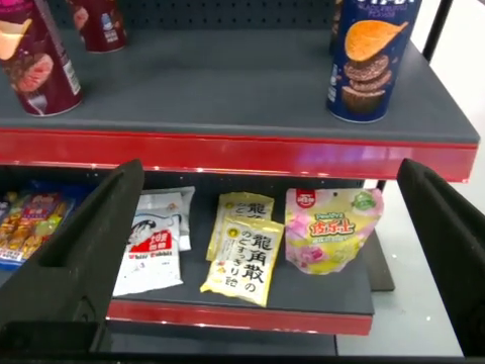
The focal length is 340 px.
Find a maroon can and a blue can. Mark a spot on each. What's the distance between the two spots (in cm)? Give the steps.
Maroon can: at (27, 51), depth ≈ 32.2 cm
Blue can: at (372, 56), depth ≈ 30.4 cm
Gap in the image plane ≈ 32.6 cm
Depth gap = 32.2 − 30.4 = 1.8 cm
Distance = √(gap in the image plane² + depth gap²) = √(32.6² + 1.8²) = 32.6 cm
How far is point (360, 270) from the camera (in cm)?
72.3
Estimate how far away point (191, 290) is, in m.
0.678
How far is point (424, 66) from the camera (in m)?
0.447
